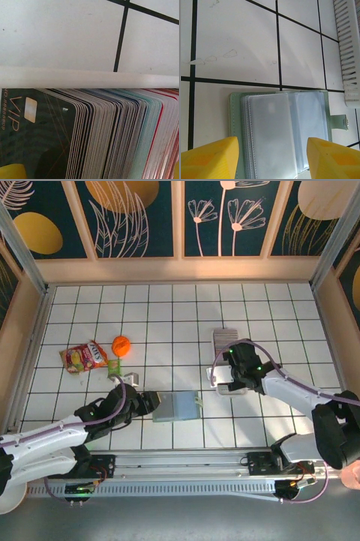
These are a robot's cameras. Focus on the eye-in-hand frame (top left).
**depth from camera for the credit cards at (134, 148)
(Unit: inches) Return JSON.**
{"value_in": 3.9}

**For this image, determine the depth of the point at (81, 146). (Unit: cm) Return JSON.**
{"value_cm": 7.7}

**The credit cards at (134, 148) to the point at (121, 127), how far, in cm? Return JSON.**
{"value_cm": 1.8}

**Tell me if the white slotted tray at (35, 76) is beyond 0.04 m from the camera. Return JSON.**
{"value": true}

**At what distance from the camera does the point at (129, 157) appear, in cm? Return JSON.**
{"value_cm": 9.7}

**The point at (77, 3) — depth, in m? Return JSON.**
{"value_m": 0.123}

